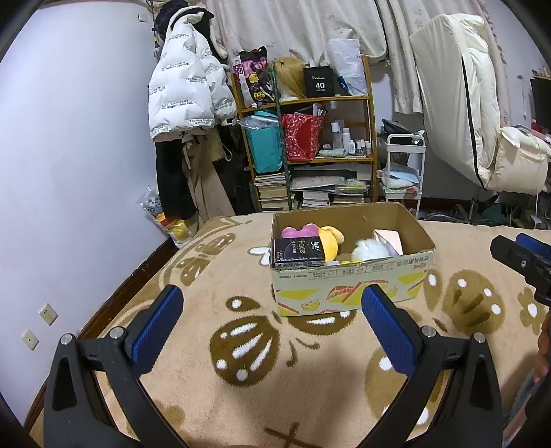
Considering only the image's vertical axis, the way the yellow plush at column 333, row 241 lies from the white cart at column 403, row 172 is down.
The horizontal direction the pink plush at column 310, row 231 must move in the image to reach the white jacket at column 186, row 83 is left.
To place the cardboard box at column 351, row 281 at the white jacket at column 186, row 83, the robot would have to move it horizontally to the left in the image.
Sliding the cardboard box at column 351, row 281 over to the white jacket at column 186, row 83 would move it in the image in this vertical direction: up.
